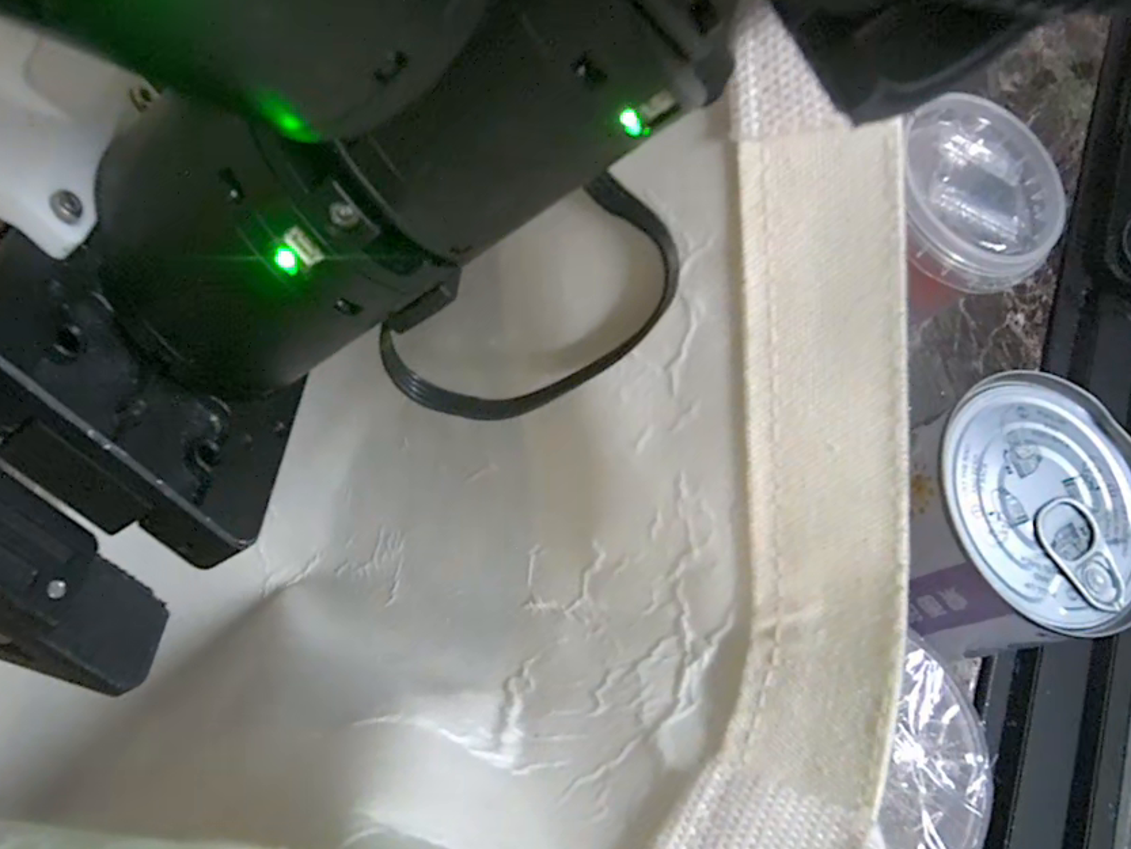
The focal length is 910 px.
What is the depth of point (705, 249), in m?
0.181
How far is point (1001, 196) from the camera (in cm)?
32.6
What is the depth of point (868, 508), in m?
0.175
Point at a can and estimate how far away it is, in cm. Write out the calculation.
Position in the image: (1037, 519)
Endpoints: (1037, 372), (1037, 643)
Size in the image = 643 - 372 = 271 px
Actual size ~ 7.7 cm
Distance from the camera = focal length * actual size / size in the image = 910 * 7.7 / 271 = 25.9 cm
